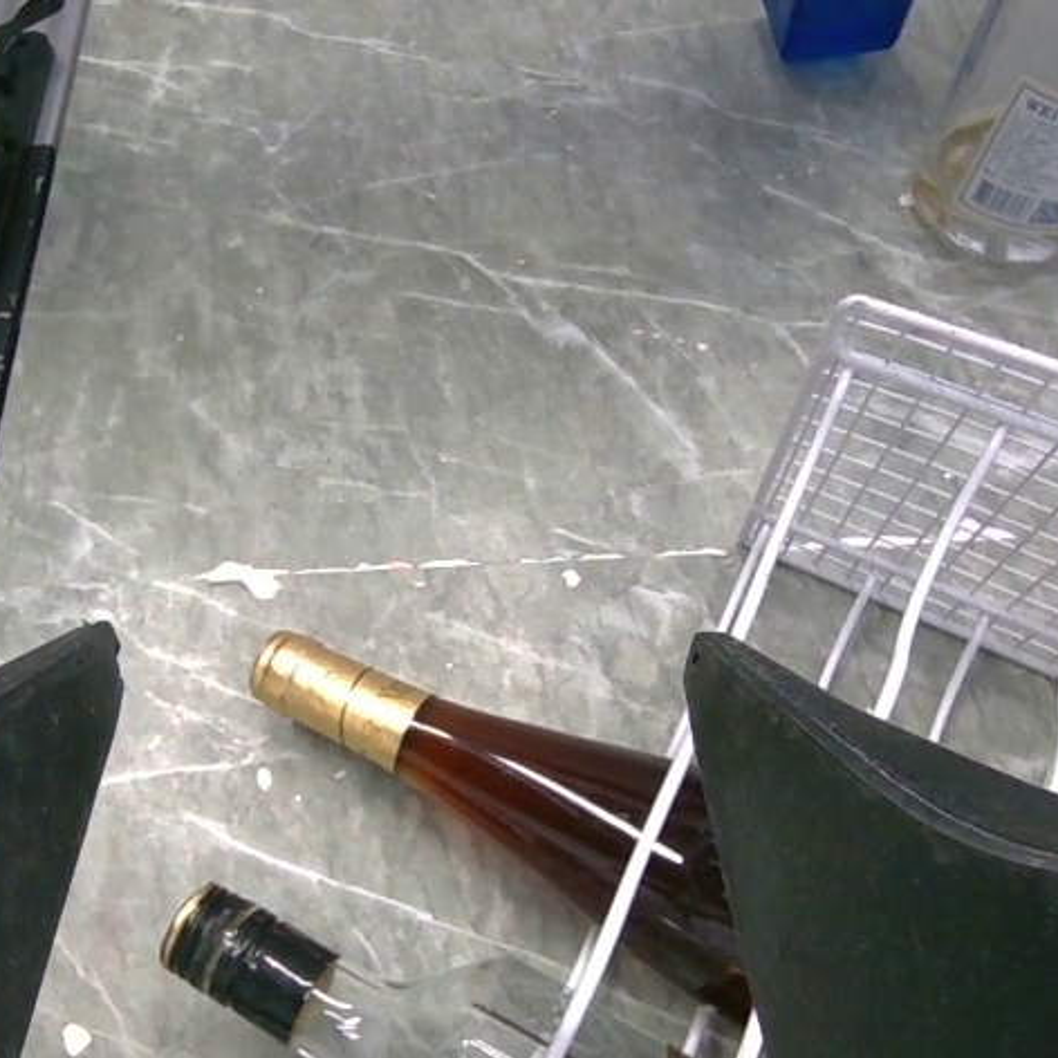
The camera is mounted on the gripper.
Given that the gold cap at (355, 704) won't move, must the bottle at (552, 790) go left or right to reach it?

Left.

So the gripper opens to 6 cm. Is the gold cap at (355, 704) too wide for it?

No.

